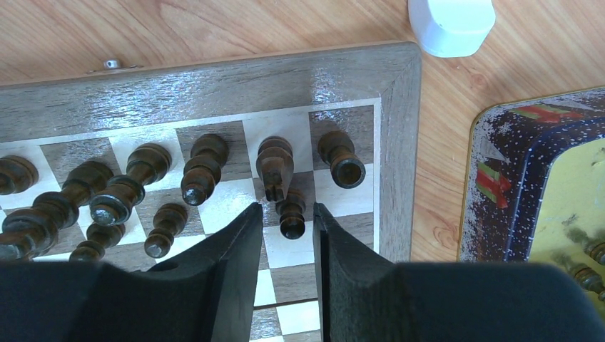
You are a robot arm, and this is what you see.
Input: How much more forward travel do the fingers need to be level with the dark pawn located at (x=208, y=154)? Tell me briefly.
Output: 6 mm forward.
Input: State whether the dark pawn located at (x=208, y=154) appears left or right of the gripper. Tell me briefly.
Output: Should be left.
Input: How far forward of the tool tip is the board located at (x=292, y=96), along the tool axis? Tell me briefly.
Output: About 32 mm, forward only.
